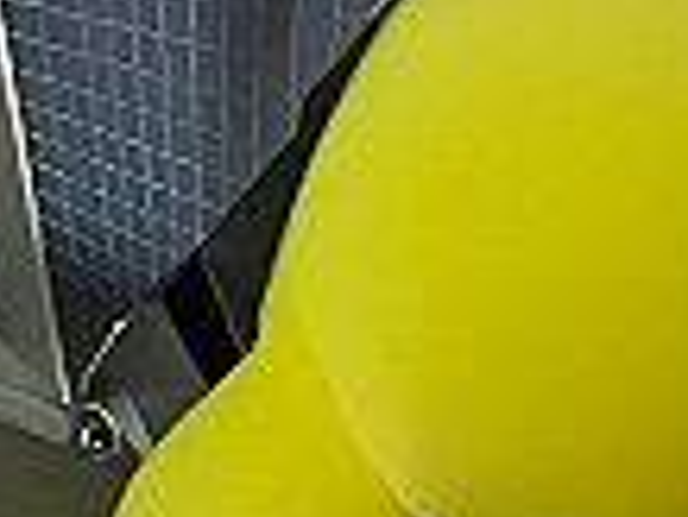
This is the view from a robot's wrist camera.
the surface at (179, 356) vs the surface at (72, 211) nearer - the surface at (179, 356)
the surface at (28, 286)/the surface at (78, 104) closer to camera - the surface at (78, 104)
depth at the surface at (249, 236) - 382 mm
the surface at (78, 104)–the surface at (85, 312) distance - 415 mm
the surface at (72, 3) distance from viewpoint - 813 mm
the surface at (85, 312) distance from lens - 1101 mm
